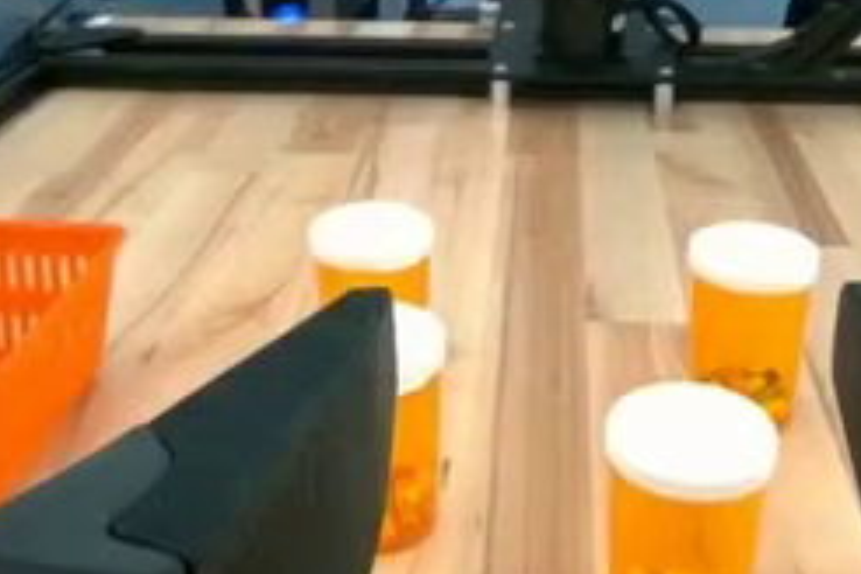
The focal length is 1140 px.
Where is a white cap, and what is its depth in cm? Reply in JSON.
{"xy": [691, 432], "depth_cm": 29.4}
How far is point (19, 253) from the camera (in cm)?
42.9
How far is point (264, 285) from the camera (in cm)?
51.1
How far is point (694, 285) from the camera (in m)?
0.399
